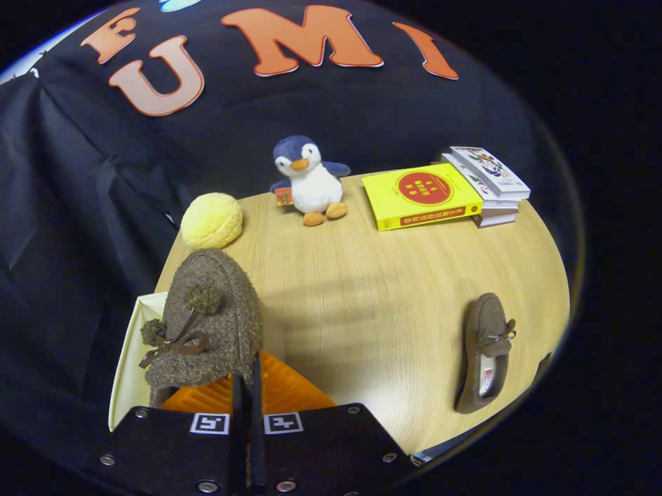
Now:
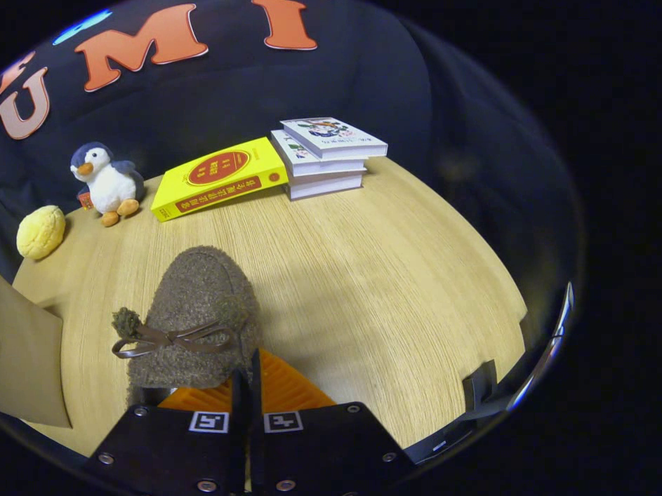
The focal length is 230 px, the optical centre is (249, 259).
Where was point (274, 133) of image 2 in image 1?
[447, 158]
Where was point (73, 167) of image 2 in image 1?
[283, 159]
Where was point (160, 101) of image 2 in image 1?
[342, 102]
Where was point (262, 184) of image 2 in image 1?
[466, 212]
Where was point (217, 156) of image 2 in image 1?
[414, 174]
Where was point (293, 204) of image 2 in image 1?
[480, 231]
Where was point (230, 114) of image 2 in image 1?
[405, 129]
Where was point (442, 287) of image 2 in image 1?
out of view
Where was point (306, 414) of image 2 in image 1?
on the gripper
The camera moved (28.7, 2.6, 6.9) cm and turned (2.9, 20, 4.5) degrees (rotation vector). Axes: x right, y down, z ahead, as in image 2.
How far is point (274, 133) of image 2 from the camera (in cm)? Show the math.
Match in image 1: (447, 158)
Lens distortion: too large to triangulate
Depth ≈ 49.7 cm
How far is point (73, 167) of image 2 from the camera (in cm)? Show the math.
Match in image 1: (283, 159)
Lens distortion: too large to triangulate
Depth ≈ 36.2 cm
